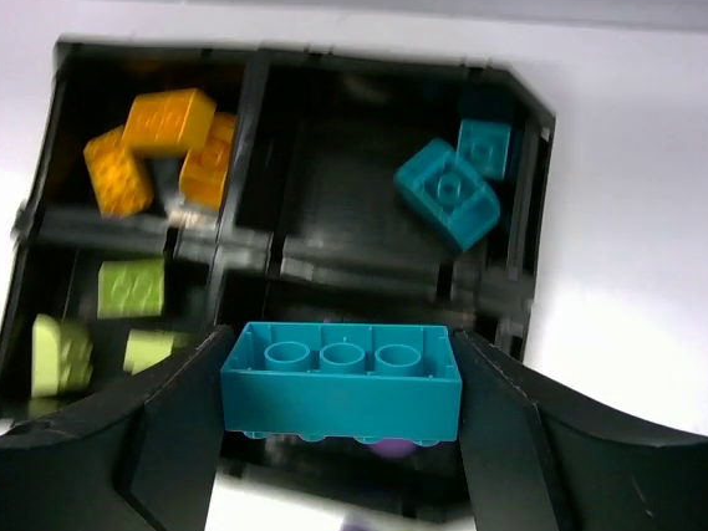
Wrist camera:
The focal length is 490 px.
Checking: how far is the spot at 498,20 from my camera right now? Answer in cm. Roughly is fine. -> It's 35 cm away.
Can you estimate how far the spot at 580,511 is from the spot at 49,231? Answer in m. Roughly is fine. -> My estimate is 0.31 m.
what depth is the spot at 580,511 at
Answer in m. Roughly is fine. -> Depth: 0.06 m.
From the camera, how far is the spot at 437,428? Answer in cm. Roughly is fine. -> It's 13 cm away.
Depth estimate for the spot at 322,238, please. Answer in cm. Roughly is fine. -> 34 cm from the camera.
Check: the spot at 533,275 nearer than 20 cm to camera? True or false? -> false
